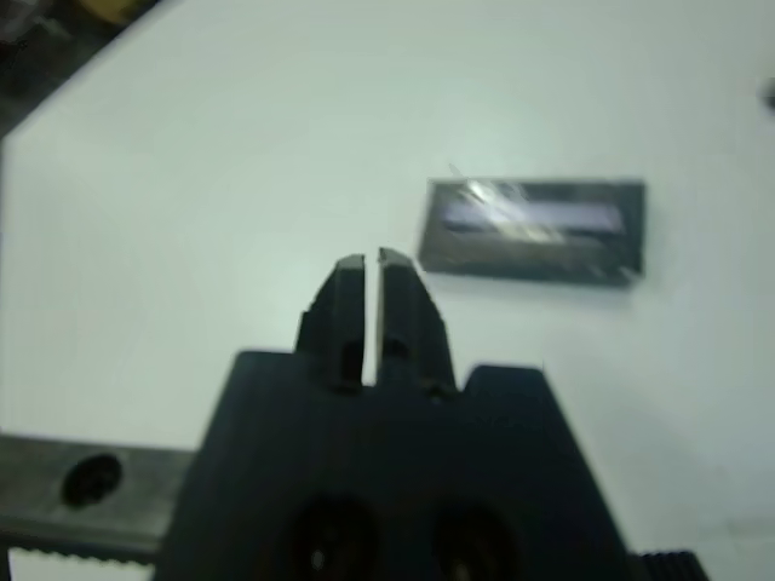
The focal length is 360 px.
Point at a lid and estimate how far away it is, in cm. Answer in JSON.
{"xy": [533, 230], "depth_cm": 19.3}
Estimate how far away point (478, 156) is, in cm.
24.3
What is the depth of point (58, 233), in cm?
39.8
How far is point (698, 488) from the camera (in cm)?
15.9
